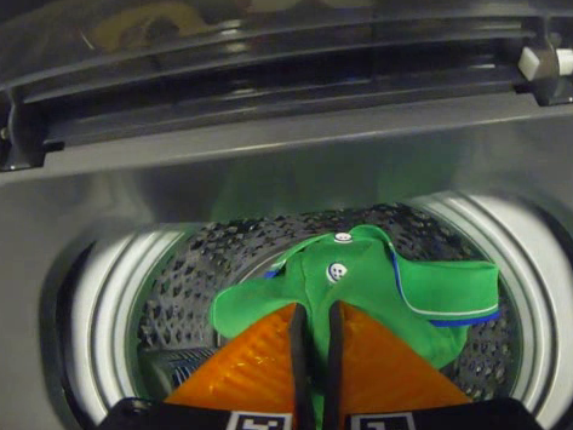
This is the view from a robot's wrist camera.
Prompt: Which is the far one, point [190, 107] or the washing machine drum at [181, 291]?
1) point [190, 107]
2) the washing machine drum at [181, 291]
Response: 2) the washing machine drum at [181, 291]

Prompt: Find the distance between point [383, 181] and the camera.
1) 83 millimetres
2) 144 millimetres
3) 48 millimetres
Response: 2) 144 millimetres

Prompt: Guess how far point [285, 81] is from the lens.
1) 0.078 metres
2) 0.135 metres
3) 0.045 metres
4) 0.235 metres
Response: 2) 0.135 metres

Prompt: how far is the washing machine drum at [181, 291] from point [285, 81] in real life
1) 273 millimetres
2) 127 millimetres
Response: 2) 127 millimetres

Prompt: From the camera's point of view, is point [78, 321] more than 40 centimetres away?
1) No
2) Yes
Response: 1) No

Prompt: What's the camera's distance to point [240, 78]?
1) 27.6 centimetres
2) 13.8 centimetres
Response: 2) 13.8 centimetres

